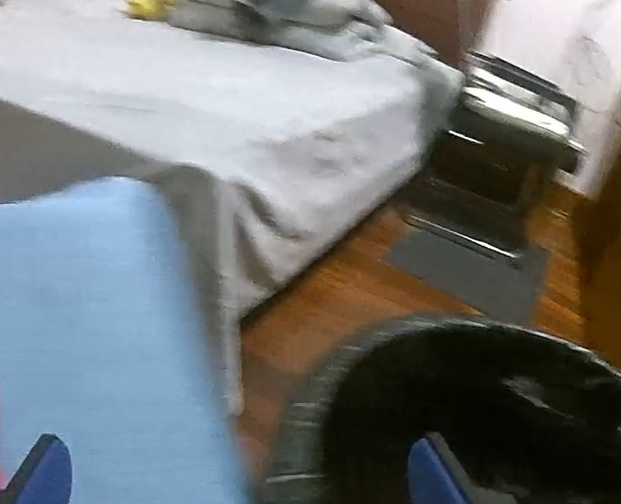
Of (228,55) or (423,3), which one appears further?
(423,3)

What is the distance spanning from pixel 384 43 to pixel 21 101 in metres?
1.57

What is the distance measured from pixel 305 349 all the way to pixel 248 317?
0.481 feet

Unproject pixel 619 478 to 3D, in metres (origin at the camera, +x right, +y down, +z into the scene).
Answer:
(0.241, 0.160, 0.324)

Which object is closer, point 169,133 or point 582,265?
point 169,133

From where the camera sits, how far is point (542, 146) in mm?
1542

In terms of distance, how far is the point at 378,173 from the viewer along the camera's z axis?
1479 millimetres

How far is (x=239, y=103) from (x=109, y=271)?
25.61 inches

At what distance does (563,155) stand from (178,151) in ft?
4.21

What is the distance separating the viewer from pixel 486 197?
7.099 feet

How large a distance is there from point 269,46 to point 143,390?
1.58 m

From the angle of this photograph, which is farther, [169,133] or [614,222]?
[614,222]

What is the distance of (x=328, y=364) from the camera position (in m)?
0.30

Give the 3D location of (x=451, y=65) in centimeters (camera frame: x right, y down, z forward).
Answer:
(67.8, -88.6, 233.9)

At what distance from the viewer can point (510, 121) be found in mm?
1564

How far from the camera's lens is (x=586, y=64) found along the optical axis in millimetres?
2148

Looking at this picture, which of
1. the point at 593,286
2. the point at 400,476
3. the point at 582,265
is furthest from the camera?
the point at 582,265

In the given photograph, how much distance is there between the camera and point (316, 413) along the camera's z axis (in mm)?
263

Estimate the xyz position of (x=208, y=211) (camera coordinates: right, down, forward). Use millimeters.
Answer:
(-138, -56, 710)

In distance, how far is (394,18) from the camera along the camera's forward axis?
2386 mm

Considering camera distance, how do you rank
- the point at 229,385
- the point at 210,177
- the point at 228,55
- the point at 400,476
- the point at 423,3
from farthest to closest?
1. the point at 423,3
2. the point at 228,55
3. the point at 229,385
4. the point at 210,177
5. the point at 400,476

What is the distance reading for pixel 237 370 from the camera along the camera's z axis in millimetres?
1003

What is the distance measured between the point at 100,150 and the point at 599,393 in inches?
28.26
